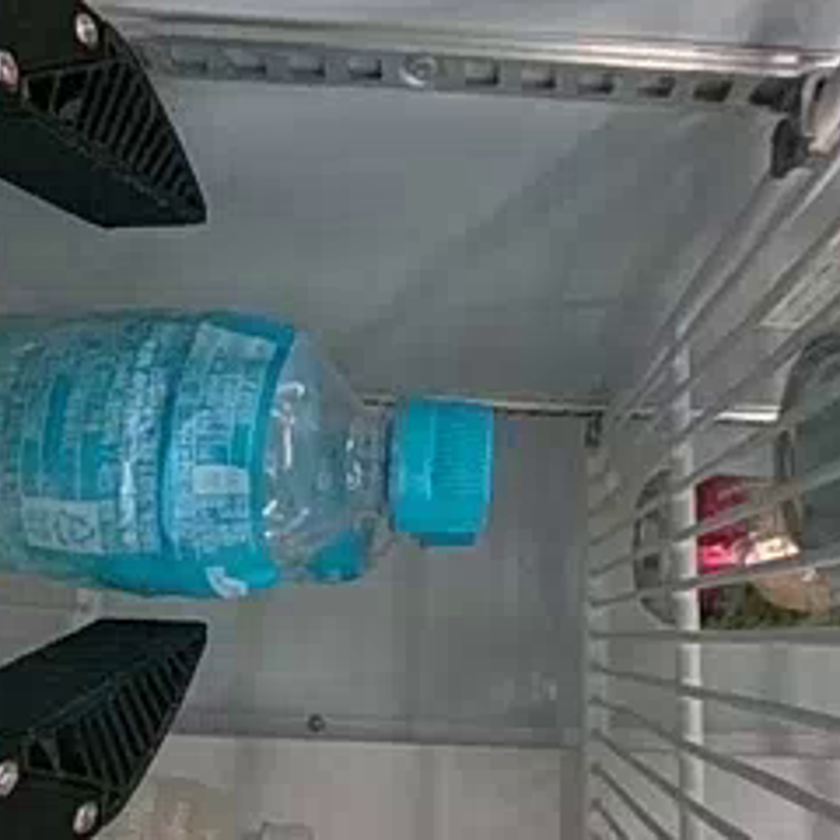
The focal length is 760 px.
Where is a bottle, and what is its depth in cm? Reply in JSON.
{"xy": [141, 453], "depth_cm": 14.2}
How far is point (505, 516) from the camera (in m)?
0.464
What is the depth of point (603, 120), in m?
0.198
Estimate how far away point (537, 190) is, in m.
0.232
